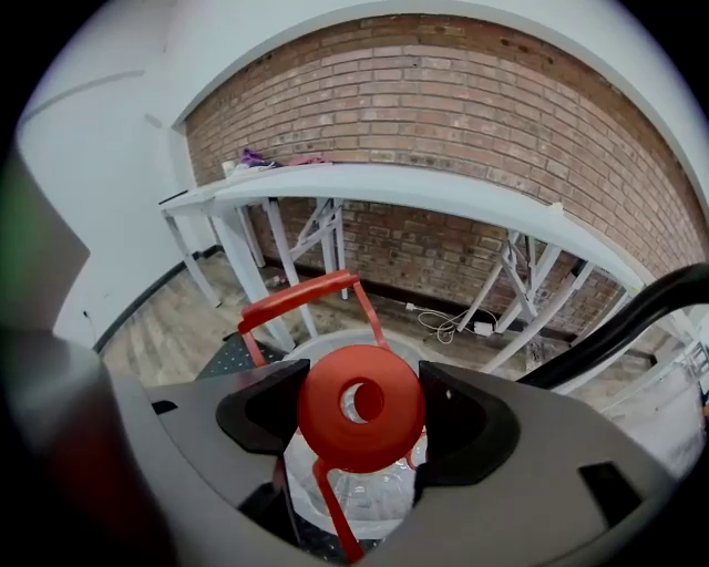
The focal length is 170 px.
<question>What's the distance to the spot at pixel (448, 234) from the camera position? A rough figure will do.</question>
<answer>Close to 0.68 m.</answer>
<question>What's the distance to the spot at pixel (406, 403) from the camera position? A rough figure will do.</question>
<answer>Close to 0.07 m.</answer>
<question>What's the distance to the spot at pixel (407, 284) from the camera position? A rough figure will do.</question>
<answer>Close to 0.92 m.</answer>
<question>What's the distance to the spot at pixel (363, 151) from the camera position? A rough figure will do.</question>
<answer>Close to 0.58 m.</answer>
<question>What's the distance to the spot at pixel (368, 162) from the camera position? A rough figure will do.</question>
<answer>Close to 0.60 m.</answer>
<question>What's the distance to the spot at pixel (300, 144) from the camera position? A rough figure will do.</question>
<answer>Close to 0.63 m.</answer>
